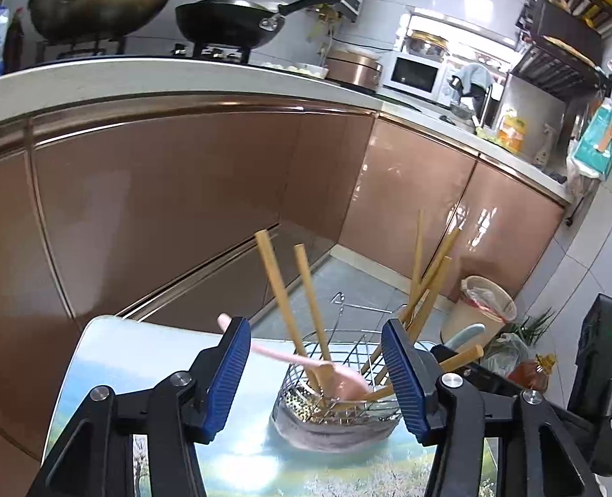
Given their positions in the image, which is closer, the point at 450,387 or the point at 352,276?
the point at 450,387

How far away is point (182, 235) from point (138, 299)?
135 mm

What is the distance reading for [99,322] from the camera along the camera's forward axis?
13.28 inches

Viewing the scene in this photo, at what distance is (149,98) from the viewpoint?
0.937 ft

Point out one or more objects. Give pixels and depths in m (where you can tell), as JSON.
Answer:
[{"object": "pink spoon", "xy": [291, 357]}, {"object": "wire utensil basket", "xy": [338, 397]}, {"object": "small table", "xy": [132, 378], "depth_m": 0.292}, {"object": "white counter", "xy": [76, 83]}]

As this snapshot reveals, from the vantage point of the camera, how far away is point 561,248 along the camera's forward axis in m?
0.768

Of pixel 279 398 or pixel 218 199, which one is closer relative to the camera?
pixel 279 398

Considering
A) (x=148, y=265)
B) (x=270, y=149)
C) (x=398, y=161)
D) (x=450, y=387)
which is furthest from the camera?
(x=398, y=161)

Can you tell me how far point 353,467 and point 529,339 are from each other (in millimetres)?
1024

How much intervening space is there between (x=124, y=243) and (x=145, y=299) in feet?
0.415

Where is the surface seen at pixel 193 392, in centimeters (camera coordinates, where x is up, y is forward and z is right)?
(-4.4, 7.6, -3.5)

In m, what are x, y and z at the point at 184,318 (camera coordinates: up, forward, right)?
(-0.148, 0.561, -0.258)

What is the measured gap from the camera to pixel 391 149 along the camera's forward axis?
110.3cm

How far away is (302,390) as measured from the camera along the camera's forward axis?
0.243 metres

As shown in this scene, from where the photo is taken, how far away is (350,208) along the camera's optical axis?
1.308m

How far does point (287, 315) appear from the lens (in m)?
0.224

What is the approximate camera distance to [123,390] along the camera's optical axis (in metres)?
0.275

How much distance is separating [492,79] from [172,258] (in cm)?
152.6
